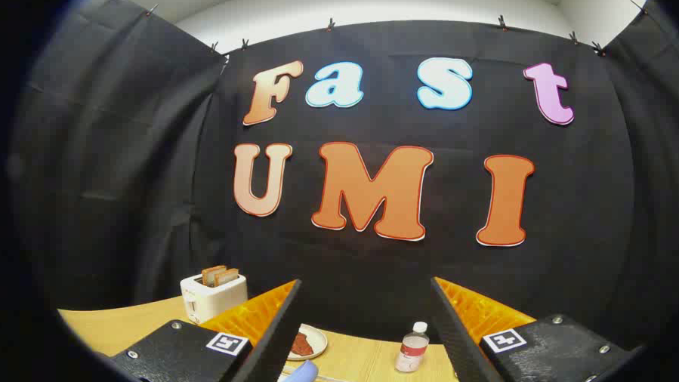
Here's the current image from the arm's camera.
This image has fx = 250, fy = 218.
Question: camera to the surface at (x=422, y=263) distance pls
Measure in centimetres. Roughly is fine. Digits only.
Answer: 65

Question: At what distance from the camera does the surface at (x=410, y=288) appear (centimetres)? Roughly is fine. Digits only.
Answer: 65

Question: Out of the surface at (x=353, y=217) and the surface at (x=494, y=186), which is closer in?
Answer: surface at (x=494, y=186)

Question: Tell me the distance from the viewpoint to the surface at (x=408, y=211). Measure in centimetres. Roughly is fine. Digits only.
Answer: 68

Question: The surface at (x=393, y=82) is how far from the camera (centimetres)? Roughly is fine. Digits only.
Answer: 73

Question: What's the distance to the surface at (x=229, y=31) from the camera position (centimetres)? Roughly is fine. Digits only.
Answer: 115

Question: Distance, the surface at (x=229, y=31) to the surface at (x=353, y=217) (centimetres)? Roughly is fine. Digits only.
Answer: 153

